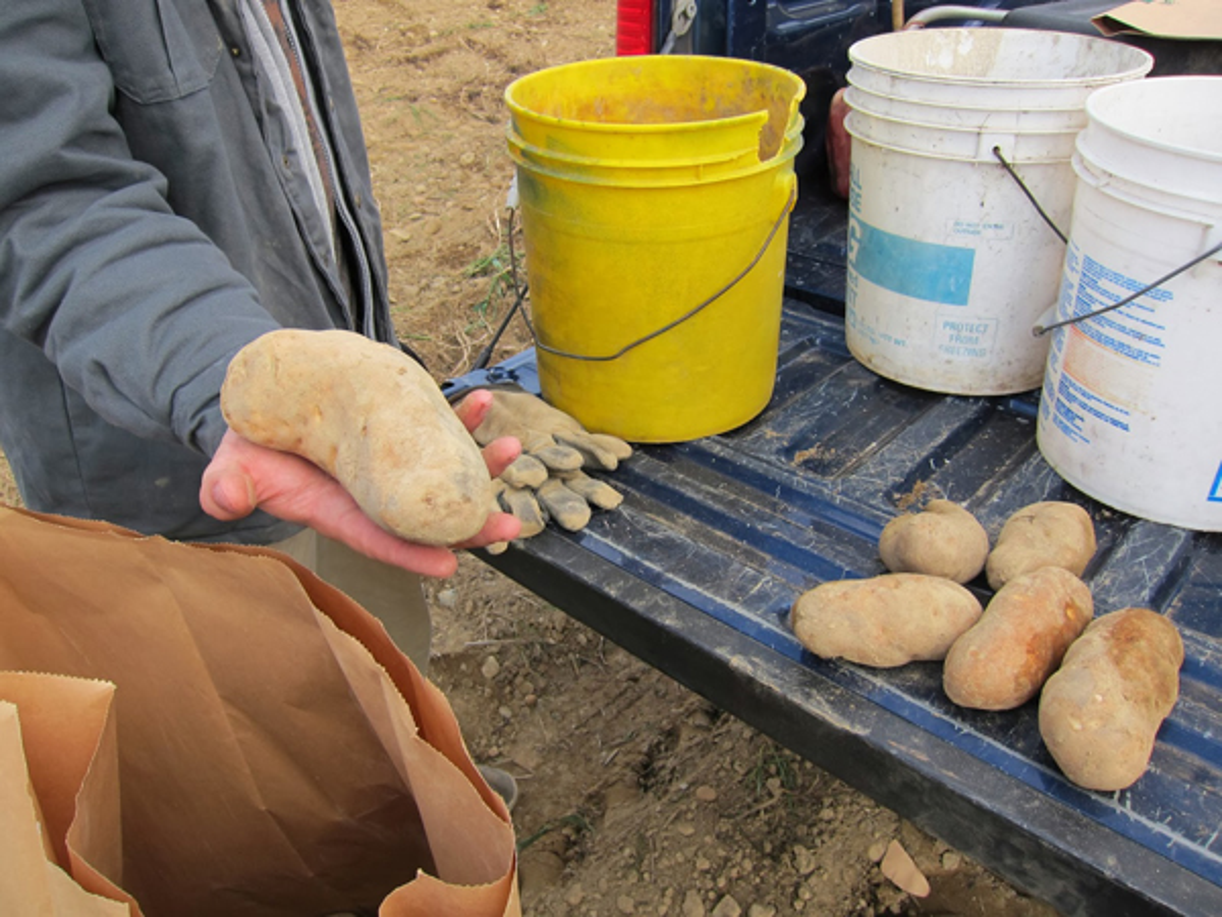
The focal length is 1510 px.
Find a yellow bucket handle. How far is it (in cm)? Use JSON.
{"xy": [685, 314], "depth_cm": 141.0}
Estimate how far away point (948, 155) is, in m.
1.38
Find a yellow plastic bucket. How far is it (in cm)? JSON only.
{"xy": [658, 245], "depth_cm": 136.8}
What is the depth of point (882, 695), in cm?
115.7
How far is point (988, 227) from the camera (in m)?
1.40
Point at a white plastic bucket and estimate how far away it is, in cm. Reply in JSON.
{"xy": [964, 200], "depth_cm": 139.5}
